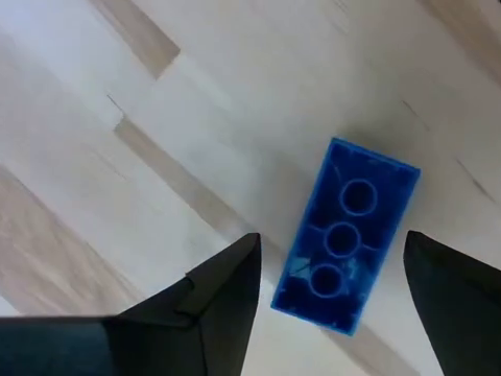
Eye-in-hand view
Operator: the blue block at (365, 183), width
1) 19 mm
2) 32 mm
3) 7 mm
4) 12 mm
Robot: 2
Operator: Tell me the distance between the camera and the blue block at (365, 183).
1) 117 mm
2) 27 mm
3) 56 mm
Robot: 1
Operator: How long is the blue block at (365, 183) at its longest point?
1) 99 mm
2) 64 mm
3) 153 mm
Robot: 2
